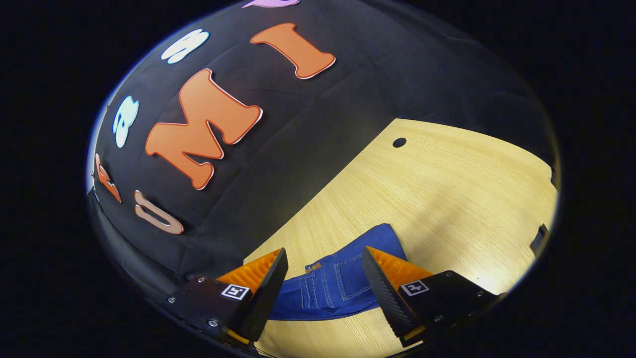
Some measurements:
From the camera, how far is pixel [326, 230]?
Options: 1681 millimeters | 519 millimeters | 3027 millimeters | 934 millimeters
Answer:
519 millimeters
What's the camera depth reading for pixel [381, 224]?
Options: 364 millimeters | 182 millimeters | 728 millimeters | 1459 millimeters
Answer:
364 millimeters
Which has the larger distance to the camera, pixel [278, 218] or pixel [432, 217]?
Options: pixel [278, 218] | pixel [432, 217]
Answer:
pixel [278, 218]
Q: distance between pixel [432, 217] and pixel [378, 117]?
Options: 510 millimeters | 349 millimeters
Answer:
510 millimeters
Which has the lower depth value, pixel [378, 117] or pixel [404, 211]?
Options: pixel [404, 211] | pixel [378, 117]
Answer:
pixel [404, 211]
